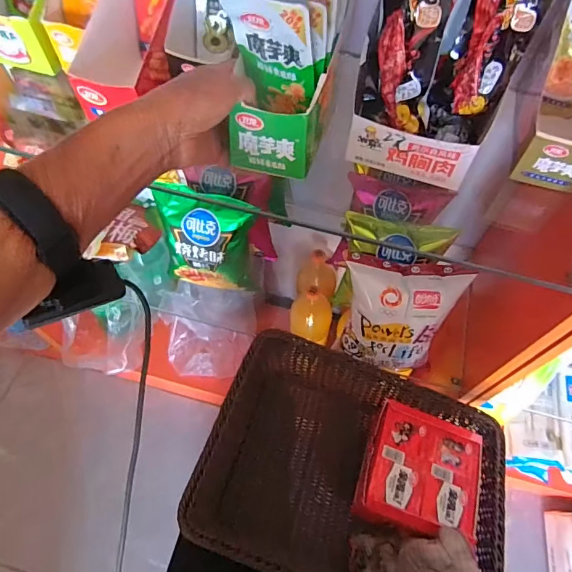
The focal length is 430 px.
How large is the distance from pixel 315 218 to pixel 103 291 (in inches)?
21.96

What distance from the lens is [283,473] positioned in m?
0.617

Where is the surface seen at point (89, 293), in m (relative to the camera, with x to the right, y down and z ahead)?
(-0.143, 0.005, 0.320)

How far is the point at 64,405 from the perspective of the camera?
1.209 m

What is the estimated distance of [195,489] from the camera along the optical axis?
508 mm

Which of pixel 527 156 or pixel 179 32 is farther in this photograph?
pixel 179 32

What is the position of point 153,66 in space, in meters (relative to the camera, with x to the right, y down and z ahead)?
(-0.133, -0.223, 0.444)

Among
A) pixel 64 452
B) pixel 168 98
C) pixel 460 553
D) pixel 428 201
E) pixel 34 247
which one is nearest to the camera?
pixel 34 247

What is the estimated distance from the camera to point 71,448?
1.193 metres

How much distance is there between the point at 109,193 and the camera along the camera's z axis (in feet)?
0.962

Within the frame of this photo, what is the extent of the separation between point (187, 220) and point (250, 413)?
0.294m

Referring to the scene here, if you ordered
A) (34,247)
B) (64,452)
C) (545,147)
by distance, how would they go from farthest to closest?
1. (64,452)
2. (545,147)
3. (34,247)

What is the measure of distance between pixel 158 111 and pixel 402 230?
0.393 metres

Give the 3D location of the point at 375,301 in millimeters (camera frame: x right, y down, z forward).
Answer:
(119, 20, 552)

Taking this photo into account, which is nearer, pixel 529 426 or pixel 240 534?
pixel 240 534

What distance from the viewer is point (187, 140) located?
32.6 centimetres

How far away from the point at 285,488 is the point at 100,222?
18.72 inches

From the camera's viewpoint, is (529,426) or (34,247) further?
(529,426)

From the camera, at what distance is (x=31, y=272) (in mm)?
266

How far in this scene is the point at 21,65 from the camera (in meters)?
0.514

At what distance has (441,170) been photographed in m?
0.425

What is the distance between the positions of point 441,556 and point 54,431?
43.07 inches

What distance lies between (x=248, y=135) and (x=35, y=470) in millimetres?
1183
